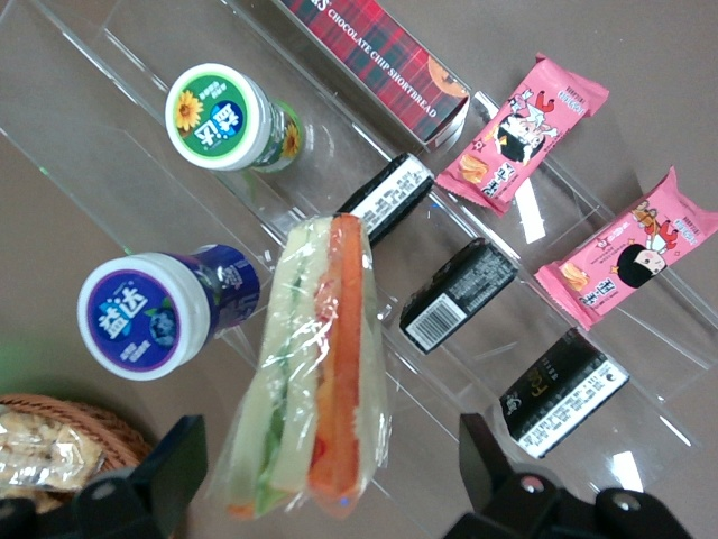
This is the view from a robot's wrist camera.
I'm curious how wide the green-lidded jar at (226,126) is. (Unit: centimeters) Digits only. 5.2
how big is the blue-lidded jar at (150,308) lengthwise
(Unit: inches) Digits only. 3.7
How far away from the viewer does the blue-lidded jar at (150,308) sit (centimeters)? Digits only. 18.1
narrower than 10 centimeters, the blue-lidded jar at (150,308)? Yep.
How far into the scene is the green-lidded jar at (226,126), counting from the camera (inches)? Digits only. 9.0
